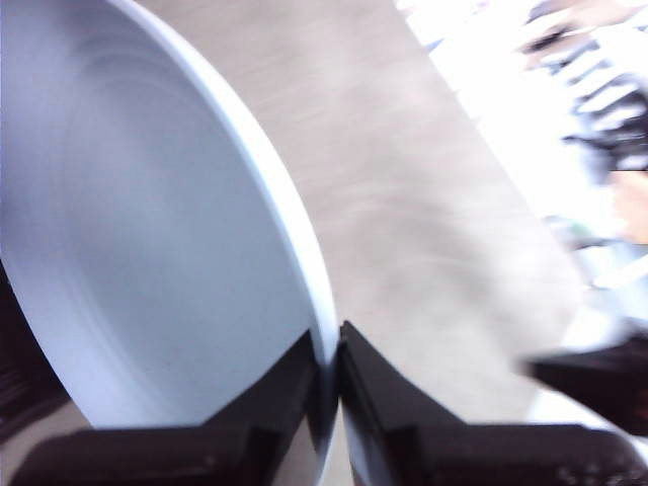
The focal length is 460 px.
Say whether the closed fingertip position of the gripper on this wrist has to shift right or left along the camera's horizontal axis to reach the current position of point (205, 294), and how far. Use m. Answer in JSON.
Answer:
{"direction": "left", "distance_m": 0.046}

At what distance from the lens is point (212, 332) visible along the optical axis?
16.6 centimetres

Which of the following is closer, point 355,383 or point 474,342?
point 355,383

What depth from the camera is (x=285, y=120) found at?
21.37 inches

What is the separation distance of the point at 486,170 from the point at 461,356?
32.4 centimetres

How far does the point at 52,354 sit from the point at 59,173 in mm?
81

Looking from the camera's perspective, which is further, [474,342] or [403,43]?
[403,43]

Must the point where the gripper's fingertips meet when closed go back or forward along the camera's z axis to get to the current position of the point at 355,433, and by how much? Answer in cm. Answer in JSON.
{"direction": "back", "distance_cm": 2.5}

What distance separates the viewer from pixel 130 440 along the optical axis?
56 millimetres

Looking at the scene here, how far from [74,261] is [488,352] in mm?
508

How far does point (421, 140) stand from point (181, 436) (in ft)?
2.159

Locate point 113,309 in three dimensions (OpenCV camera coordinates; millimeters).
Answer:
(-94, 28, 200)

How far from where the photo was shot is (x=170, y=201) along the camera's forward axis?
15.7cm

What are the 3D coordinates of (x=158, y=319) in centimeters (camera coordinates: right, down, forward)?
(-7.0, 3.1, 18.5)

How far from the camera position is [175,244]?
0.164 meters

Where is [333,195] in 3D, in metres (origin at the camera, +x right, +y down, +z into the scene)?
(0.002, -0.056, 0.539)

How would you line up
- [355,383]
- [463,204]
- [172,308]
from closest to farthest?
[355,383] < [172,308] < [463,204]

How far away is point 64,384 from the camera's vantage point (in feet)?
0.667

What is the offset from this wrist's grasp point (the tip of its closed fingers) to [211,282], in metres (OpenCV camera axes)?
(-0.042, -0.016, 0.034)

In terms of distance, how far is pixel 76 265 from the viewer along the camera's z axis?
203 mm

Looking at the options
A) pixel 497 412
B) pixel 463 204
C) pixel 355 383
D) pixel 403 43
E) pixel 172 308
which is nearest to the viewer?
pixel 355 383

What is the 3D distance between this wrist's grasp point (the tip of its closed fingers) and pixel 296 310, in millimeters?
17

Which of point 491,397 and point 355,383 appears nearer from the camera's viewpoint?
point 355,383

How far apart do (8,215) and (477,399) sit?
1.656 ft

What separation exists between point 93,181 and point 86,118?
0.024 meters

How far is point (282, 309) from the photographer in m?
0.135

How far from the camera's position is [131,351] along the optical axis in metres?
0.200
